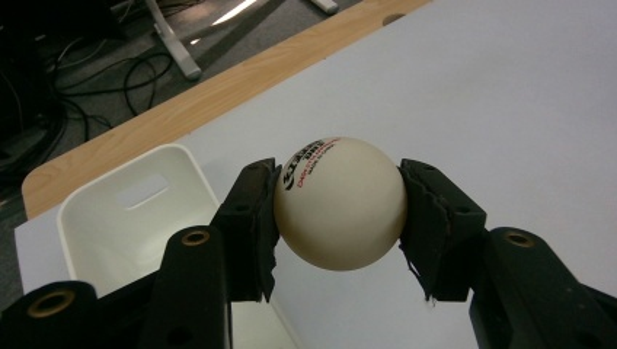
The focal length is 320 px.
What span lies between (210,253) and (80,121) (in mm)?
1614

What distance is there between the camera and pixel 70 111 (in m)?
1.381

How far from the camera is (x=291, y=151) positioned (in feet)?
1.127

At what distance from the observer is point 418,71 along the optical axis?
0.391 metres

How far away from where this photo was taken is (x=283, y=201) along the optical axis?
90mm

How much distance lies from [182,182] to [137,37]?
5.631 feet

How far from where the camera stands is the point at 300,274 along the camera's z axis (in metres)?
0.271

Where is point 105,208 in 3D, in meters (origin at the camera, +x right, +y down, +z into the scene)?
(-0.157, 0.026, 0.243)

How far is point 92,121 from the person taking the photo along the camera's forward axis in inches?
52.57

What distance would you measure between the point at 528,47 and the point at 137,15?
1940mm

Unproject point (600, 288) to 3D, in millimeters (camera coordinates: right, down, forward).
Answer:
(227, 89, 245)

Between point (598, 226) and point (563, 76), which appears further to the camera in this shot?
point (563, 76)

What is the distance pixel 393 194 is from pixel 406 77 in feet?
1.108

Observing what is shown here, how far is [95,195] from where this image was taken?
231 millimetres

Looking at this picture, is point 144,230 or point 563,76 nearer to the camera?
point 144,230

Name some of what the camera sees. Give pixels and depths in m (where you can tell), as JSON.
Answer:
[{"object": "ping-pong ball", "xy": [338, 201]}, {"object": "open bin", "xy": [109, 218], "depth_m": 0.250}]

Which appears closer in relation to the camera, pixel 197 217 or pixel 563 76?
pixel 197 217

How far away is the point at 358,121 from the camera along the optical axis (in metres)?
0.357
